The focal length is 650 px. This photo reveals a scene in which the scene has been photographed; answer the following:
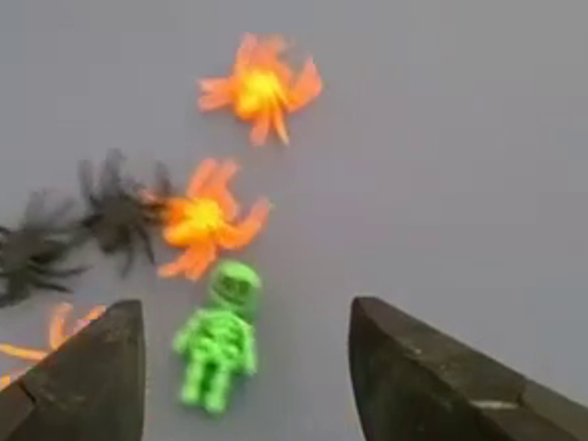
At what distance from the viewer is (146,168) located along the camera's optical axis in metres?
0.174

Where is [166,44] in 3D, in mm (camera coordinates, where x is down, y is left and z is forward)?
(-53, 39, 193)

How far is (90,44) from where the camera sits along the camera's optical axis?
7.42 inches

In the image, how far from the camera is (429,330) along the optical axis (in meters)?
0.095

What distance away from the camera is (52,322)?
153 millimetres

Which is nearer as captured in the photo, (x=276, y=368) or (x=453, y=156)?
(x=276, y=368)

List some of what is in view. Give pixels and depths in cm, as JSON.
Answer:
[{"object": "green skeleton", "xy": [220, 336], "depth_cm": 14.9}]

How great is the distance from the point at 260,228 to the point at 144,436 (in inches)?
2.36

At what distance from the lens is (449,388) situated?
0.077 m

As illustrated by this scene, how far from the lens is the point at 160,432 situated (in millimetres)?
147

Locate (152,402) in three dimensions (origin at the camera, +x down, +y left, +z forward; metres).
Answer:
(0.043, 0.034, 0.149)

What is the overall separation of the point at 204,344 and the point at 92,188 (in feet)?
0.177

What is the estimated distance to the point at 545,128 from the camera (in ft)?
0.657

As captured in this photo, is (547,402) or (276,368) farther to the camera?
(276,368)

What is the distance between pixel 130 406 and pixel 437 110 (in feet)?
0.458

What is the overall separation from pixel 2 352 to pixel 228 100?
9.2 cm

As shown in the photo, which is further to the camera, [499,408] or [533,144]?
[533,144]

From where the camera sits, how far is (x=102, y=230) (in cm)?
16.4
